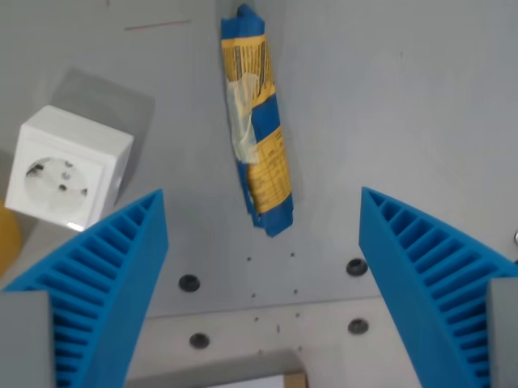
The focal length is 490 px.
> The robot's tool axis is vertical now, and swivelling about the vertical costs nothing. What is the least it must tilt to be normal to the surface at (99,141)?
about 89°
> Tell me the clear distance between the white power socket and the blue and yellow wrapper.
about 7.2 centimeters
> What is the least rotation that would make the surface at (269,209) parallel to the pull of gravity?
about 66°
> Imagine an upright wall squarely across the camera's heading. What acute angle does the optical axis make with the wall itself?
about 24°
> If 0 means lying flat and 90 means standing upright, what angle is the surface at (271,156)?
about 47°
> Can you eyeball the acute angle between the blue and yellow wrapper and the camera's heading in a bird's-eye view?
about 8°
